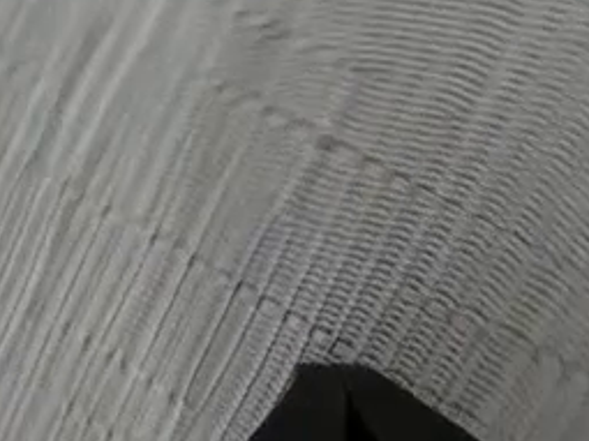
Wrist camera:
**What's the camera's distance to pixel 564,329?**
Looks like 8.6 cm.

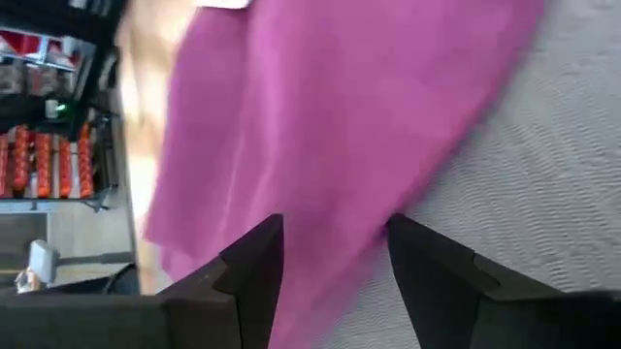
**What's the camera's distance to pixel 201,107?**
Looks like 20.2 cm.

